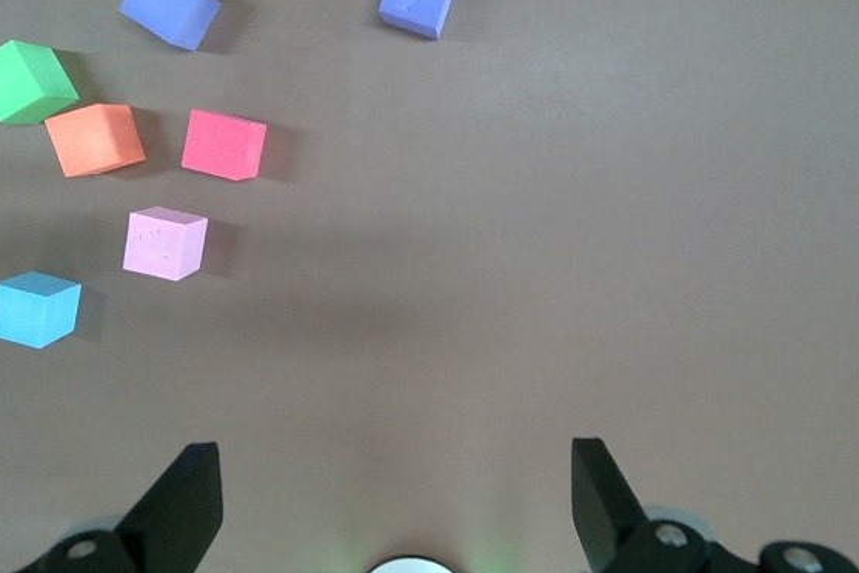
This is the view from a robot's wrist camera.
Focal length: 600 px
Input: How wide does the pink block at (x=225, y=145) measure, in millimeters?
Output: It's about 74 mm across.
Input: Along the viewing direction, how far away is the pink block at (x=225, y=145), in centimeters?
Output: 60.2 cm.
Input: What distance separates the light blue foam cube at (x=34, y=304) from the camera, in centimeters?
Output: Somewhere near 63.2 cm.
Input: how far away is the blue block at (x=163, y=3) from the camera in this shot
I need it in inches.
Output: Estimated at 22.9 in.
